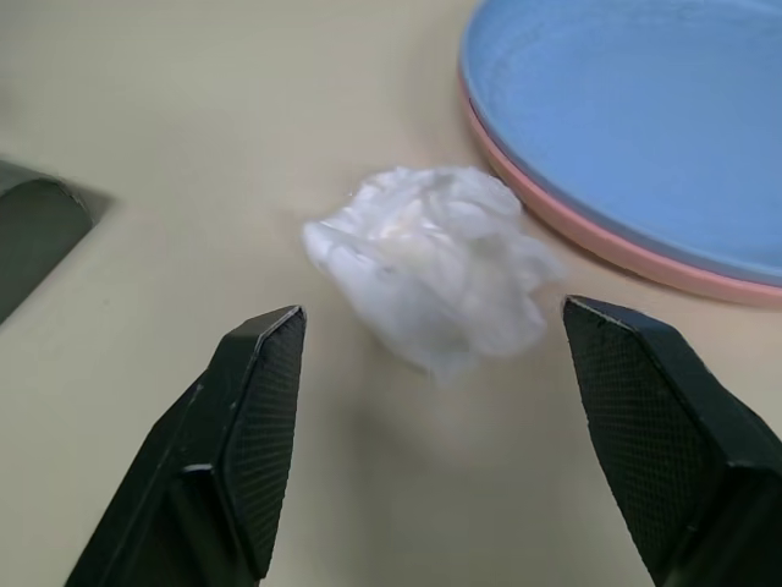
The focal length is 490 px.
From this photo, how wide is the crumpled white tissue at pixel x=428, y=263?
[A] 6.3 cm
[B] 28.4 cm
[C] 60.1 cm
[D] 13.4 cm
[A]
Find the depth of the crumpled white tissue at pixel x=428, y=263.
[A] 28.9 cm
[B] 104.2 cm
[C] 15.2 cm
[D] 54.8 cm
[C]
